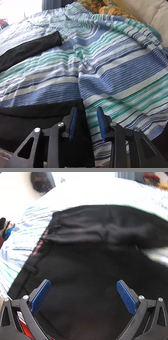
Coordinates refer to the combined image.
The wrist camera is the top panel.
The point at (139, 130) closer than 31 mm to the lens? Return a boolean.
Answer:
false
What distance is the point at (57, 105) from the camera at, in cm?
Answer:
The distance between the lens and the point at (57, 105) is 14.6 cm.
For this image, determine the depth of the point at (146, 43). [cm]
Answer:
The estimated depth of the point at (146, 43) from the camera is 12.9 cm.
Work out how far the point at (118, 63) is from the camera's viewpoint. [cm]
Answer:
The point at (118, 63) sits 16.0 cm from the camera.
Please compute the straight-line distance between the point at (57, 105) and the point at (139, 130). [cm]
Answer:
The point at (57, 105) and the point at (139, 130) are 14.2 cm apart.
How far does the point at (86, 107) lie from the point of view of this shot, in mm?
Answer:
In camera coordinates, the point at (86, 107) has a depth of 161 mm.
